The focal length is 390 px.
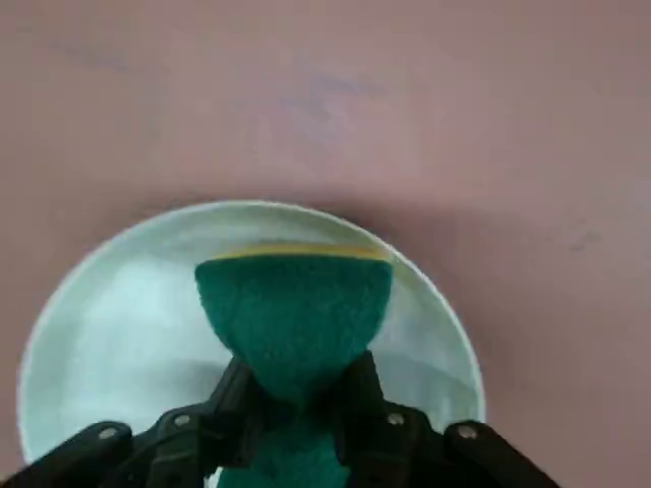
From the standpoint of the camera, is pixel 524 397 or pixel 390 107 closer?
pixel 390 107

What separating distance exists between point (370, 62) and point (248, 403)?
5.02 inches

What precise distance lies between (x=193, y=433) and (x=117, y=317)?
0.285ft

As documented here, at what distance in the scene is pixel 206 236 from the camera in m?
0.155

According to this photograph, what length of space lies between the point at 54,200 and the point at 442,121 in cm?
15.9

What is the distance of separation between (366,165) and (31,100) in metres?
0.133

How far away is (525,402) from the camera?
17.4 cm

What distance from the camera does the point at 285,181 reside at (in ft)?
0.516

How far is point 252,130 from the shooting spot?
15.4 cm

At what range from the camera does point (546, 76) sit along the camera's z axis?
0.151 meters

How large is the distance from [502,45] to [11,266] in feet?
0.712

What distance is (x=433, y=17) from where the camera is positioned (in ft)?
0.482

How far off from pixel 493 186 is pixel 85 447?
0.513 ft

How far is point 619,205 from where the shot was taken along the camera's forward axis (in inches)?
6.27

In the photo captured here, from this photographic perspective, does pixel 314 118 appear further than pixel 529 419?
No

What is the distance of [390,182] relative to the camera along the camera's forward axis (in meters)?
0.158

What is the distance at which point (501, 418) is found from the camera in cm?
17.5

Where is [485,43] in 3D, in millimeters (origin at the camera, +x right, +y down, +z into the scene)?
(60, -78, 149)

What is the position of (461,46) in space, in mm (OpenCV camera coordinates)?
(51, -77, 149)

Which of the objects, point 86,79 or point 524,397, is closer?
point 86,79

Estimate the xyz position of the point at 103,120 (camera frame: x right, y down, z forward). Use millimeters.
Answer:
(-89, -50, 153)
